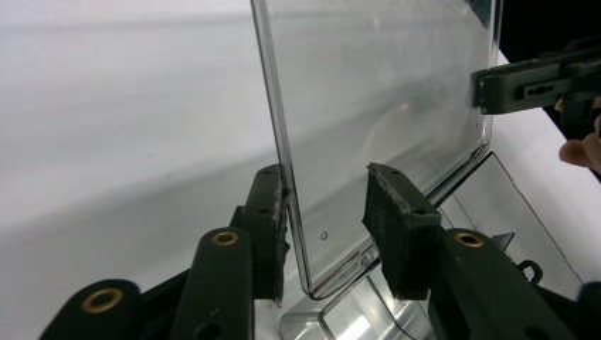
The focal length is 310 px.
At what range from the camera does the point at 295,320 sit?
0.14 metres

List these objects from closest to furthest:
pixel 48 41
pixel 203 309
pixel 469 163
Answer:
pixel 203 309, pixel 48 41, pixel 469 163

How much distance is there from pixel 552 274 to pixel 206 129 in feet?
1.05

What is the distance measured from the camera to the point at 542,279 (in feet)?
0.86

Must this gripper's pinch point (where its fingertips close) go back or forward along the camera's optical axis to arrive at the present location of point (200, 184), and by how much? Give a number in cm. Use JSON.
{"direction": "forward", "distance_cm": 3.8}

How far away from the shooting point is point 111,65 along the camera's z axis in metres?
0.15

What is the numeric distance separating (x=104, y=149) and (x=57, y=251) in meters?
0.04

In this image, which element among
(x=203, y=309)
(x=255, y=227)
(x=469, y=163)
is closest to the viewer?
(x=203, y=309)

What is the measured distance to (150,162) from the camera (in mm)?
144

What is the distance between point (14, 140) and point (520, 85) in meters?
0.25

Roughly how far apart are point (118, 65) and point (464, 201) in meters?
0.26

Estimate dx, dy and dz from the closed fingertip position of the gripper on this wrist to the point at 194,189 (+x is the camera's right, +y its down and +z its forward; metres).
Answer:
(-0.061, 0.002, 0.035)

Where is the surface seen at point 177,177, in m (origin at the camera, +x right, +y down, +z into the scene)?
(-0.059, 0.004, 0.147)

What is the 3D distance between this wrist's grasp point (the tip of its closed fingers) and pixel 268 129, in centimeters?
8.2

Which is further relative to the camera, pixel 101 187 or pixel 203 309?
pixel 101 187

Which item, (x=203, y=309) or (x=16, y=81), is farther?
(x=16, y=81)

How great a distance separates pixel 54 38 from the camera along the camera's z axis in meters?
0.14

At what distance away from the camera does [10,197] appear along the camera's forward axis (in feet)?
0.38

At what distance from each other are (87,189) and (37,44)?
0.07 meters

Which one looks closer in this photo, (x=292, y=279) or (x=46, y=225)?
(x=46, y=225)

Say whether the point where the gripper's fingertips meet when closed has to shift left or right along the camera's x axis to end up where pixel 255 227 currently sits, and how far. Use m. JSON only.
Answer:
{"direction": "left", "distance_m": 0.021}

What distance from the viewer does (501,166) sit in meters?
0.31

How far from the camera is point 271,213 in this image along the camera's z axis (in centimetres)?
7.7

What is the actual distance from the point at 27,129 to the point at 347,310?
16.8 centimetres

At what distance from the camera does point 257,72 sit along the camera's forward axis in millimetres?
197

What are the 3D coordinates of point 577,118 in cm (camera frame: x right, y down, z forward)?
(16.7, -3.1, 18.4)

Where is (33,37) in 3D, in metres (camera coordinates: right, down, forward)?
(-0.122, -0.061, 0.140)
